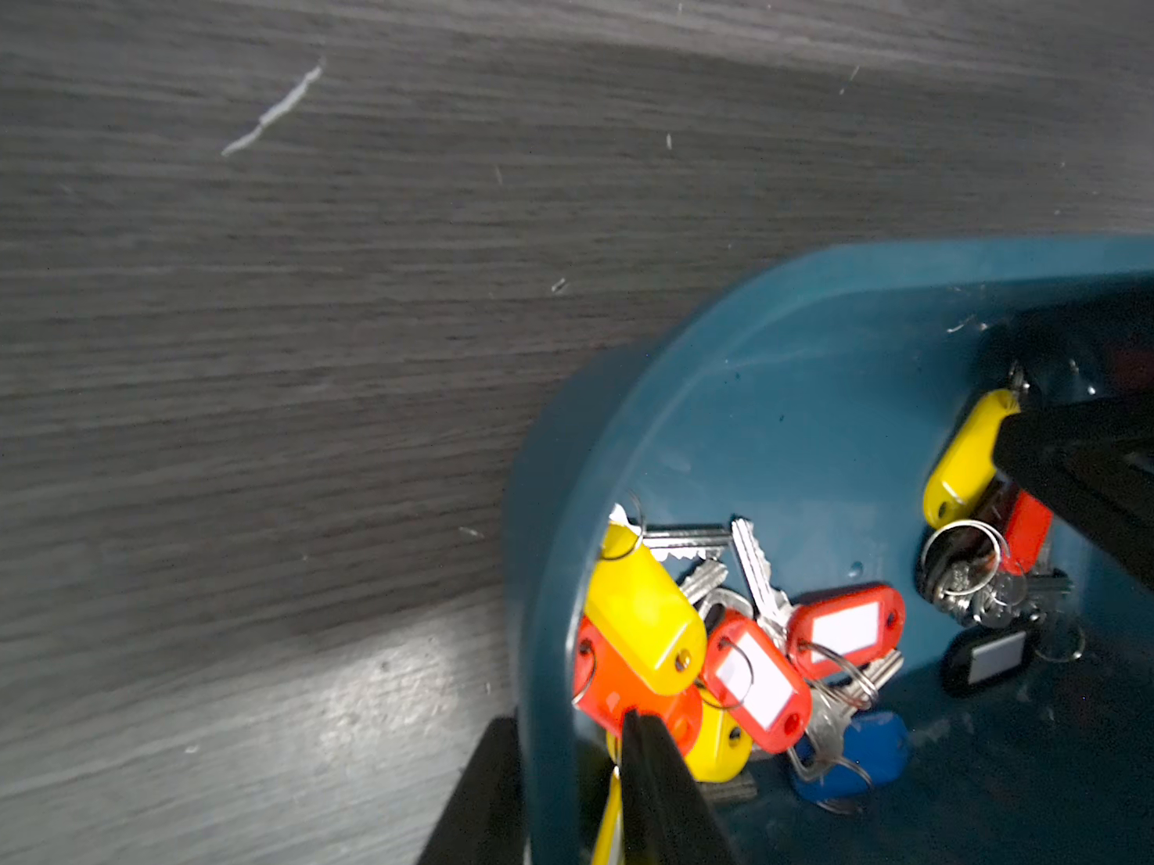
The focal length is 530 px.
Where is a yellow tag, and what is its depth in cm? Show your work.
Pixel: (962, 474)
Edge pixels: (932, 527), (1010, 391)
Span in pixels = √((1010 - 932)² + (527 - 391)²) = 157 px
True span ≈ 4.6 cm
Distance from the camera = focal length × true span / span in pixels = 530 × 4.6 / 157 = 15.5 cm
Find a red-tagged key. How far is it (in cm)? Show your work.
Pixel: (753, 682)
Edge pixels: (726, 708), (784, 657)
Span in pixels = √((784 - 726)² + (708 - 657)²) = 77 px
True span ≈ 1.9 cm
Distance from the camera = focal length × true span / span in pixels = 530 × 1.9 / 77 = 13.1 cm
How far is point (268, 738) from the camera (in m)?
0.111
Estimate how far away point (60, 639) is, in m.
0.095
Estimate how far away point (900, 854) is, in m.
0.136
